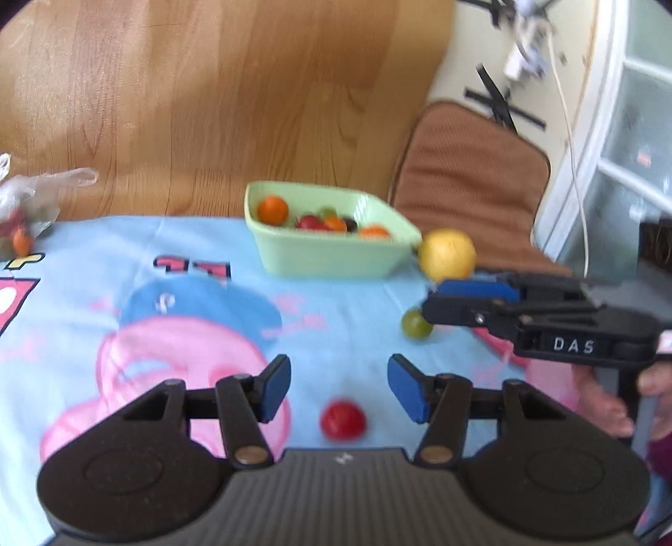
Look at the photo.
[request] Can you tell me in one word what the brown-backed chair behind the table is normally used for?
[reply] Sitting
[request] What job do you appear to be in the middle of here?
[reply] Small tomato-like items seem to be getting gathered into a pale green container.
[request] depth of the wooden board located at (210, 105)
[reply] 328mm
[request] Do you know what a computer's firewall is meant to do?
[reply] Block unwanted network traffic
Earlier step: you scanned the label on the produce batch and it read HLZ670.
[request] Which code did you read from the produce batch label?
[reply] The produce batch label read HLZ670.
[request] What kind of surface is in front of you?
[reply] It is a table covered with a light blue cloth that has a colorful cartoon-style print.
